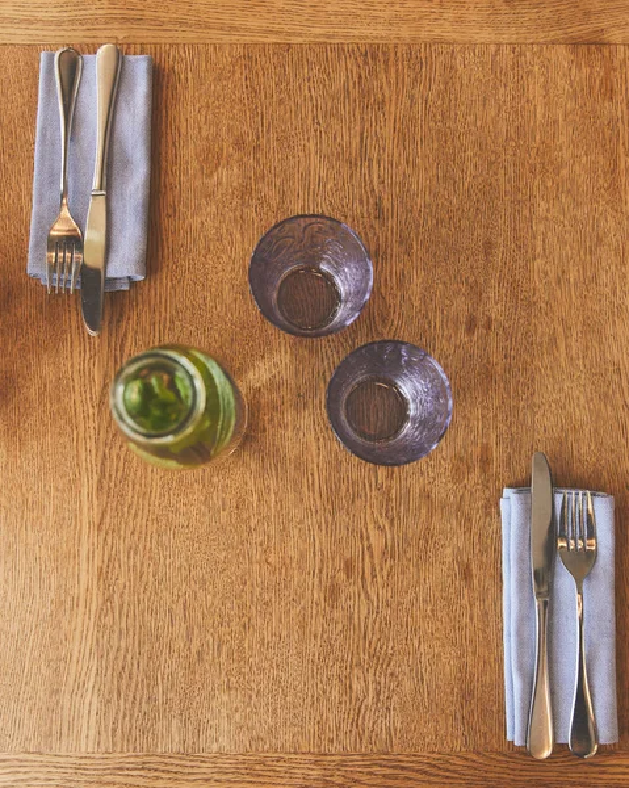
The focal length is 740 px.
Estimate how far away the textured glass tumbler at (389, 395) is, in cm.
73.9
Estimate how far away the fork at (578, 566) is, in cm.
75.0
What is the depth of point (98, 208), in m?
0.79
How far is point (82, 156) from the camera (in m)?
0.80
